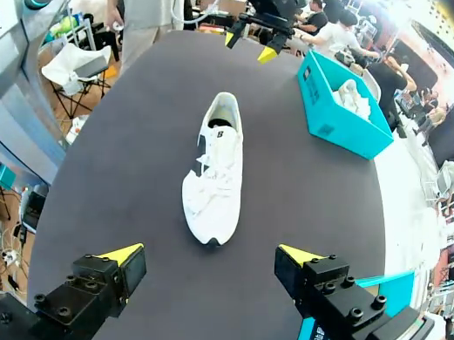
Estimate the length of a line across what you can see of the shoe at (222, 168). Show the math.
True size ~ 8.4 cm
Edges: (195, 167), (242, 170)
Size in the image = sqrt((242 - 195)**2 + (170 - 167)**2) = 47 px
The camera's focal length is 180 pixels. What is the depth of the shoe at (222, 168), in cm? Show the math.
Distance = focal length * true size / size in the image = 180 * 8.4 / 47 = 32.2 cm
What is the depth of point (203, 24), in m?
1.58
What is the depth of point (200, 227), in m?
0.29
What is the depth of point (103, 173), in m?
0.36
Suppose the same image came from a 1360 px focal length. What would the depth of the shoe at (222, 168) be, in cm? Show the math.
Distance = focal length * true size / size in the image = 1360 * 8.4 / 47 = 243.1 cm
